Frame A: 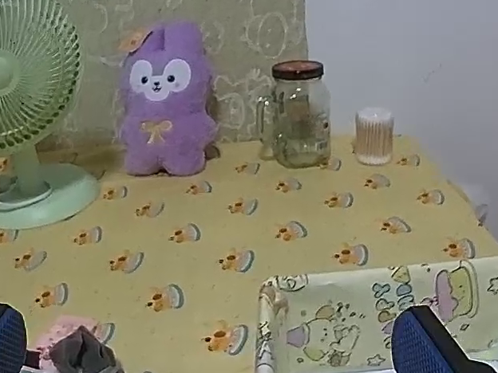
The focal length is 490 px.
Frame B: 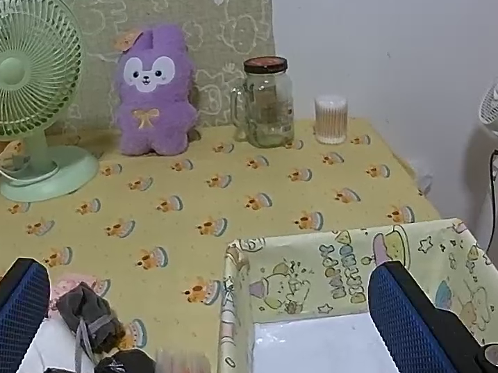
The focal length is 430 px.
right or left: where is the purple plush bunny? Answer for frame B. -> Left.
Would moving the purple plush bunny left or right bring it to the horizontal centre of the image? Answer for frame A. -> Right.
